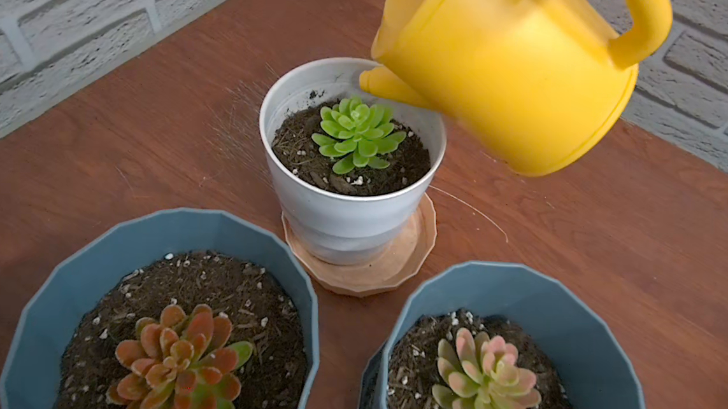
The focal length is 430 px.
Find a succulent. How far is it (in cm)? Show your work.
Location: (178, 390)
Edge pixels: (117, 358), (240, 383)
Apparent size = √((240 - 117)² + (383 - 358)²) = 126 px
True size ≈ 6.3 cm
Distance from the camera = focal length × true size / apparent size = 430 × 6.3 / 126 = 21.5 cm
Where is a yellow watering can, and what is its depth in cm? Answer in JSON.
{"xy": [496, 49], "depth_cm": 21.0}
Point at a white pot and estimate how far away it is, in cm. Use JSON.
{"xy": [343, 226], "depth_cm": 30.1}
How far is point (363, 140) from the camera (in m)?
0.32
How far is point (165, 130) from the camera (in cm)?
42.4
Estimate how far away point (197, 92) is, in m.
0.46
